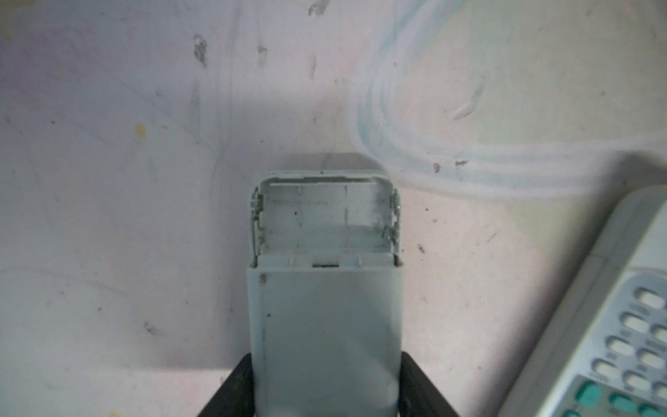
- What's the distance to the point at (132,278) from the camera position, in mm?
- Approximately 95 millimetres
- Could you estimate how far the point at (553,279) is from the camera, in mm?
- Approximately 96 millimetres
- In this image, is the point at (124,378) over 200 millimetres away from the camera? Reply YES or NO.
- NO
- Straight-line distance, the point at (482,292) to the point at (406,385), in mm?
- Approximately 49 millimetres
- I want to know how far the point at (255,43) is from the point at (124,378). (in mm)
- Approximately 139 millimetres
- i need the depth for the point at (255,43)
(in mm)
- Approximately 81 millimetres
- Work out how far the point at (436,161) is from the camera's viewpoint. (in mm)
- Approximately 88 millimetres
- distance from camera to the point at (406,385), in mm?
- Approximately 79 millimetres
